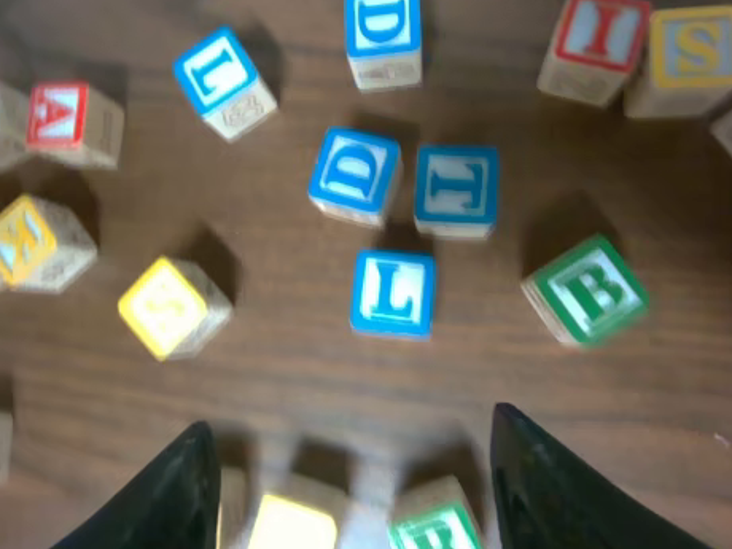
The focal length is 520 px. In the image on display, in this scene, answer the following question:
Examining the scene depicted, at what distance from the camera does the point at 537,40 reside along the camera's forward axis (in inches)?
9.08

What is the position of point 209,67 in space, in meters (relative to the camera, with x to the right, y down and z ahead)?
(-0.067, -0.089, 0.216)

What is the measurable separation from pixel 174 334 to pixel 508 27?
0.20 metres

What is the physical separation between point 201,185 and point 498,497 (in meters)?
0.20

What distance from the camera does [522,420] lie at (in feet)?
0.28

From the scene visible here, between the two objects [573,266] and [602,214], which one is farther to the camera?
[602,214]

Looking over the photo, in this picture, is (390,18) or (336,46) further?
(336,46)

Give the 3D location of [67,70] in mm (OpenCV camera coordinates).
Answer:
(-156, -107, 259)

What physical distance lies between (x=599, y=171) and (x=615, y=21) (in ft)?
0.19

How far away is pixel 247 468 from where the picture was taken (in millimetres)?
229

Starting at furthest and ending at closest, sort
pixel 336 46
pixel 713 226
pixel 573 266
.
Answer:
pixel 336 46 → pixel 713 226 → pixel 573 266

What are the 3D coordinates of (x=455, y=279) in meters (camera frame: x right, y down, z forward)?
(0.038, 0.002, 0.225)

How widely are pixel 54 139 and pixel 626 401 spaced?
268mm

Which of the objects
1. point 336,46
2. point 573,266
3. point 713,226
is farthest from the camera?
point 336,46

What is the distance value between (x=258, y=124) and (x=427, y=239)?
0.10 meters

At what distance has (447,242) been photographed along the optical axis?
22.7cm

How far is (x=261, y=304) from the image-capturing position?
235 mm

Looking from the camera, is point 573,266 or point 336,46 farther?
point 336,46

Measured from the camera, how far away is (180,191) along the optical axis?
245 millimetres

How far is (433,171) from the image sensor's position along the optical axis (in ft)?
0.66

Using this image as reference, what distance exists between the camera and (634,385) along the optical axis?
0.698 feet

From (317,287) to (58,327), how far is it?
133 millimetres

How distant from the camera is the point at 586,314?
0.19 meters
